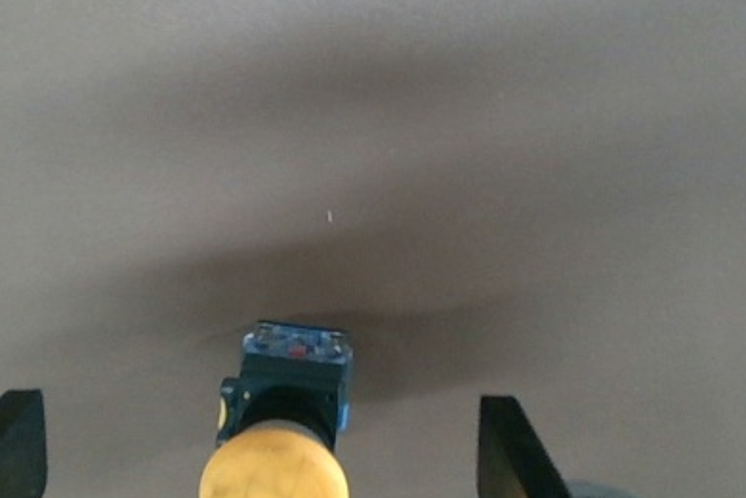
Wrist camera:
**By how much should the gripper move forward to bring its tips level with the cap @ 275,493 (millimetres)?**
Around 21mm

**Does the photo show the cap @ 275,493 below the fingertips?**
Yes

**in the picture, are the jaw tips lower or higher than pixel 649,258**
Lower

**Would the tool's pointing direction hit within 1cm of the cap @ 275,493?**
No

